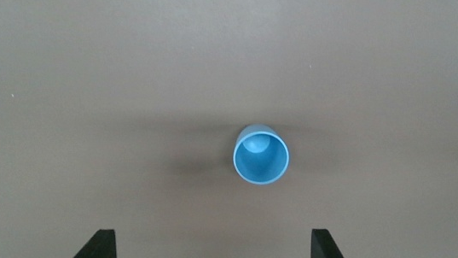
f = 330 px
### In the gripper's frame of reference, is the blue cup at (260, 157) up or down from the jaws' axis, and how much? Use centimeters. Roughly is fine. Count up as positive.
-5

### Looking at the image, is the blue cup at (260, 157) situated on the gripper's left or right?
right

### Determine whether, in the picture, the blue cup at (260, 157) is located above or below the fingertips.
above

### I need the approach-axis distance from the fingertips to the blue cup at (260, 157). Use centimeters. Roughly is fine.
38

